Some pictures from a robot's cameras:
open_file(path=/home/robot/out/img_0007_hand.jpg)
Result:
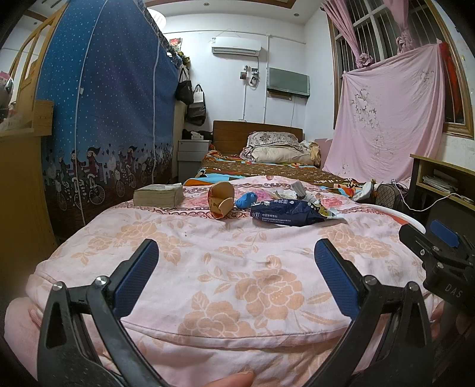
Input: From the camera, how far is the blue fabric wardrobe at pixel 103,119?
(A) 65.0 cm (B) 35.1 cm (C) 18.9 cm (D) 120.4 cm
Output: A
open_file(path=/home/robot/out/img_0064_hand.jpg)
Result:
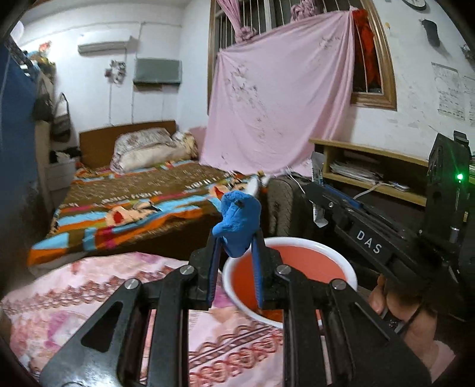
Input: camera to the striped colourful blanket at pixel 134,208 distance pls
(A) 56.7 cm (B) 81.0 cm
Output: B
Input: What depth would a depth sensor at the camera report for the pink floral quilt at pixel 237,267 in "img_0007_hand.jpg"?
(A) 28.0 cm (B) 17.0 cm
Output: B
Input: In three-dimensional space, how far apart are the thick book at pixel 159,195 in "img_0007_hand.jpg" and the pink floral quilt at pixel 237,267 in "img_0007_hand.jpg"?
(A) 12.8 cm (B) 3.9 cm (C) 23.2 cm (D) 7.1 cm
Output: C
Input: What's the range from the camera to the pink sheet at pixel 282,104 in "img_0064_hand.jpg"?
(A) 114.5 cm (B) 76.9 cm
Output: A
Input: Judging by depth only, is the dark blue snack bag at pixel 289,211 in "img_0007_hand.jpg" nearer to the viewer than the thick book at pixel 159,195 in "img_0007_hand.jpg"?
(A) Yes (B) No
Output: A
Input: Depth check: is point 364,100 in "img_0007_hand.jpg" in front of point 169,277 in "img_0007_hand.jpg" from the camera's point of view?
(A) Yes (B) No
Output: B
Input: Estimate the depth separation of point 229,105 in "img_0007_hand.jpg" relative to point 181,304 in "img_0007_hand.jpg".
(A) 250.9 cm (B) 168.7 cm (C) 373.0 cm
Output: A
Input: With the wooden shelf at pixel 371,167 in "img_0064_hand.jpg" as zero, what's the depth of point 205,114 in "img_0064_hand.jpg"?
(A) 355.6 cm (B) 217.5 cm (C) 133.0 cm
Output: C
